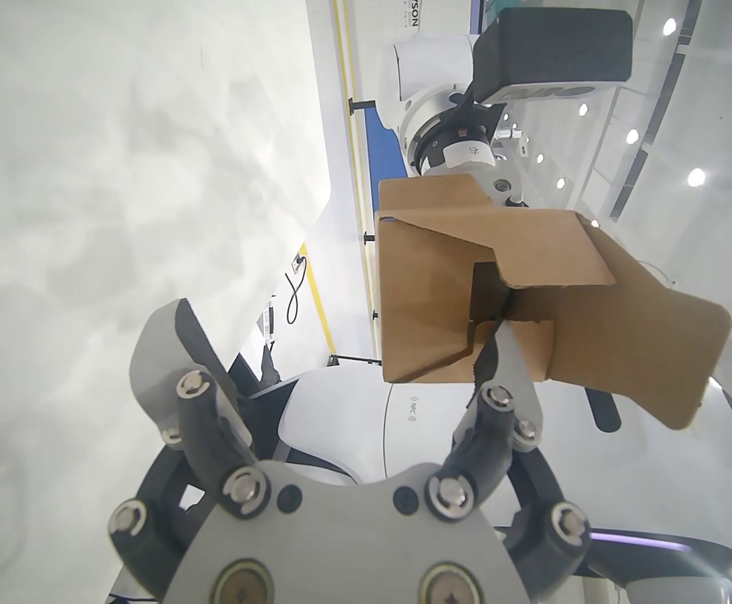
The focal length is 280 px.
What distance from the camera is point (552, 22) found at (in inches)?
4.02

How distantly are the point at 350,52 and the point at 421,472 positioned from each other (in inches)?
127.59

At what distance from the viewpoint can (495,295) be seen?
161mm

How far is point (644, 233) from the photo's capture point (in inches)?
140.23

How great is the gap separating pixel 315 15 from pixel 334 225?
157.2 centimetres

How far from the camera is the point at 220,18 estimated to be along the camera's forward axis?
0.272m

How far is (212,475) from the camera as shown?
0.061m

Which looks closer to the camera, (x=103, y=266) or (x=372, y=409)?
(x=103, y=266)

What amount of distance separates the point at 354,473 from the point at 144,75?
0.508 m

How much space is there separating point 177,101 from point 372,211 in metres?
3.339

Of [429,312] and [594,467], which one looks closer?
[429,312]

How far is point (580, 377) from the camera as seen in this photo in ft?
0.345

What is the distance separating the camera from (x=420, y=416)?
0.391 m

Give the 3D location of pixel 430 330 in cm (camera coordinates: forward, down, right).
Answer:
(12.4, 1.1, 3.7)

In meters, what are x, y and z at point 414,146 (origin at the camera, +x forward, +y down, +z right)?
(0.230, -0.138, 0.056)

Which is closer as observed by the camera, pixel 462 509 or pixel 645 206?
pixel 462 509

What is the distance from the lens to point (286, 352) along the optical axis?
1745 mm

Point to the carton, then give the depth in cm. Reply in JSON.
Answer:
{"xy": [435, 286], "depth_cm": 11.6}
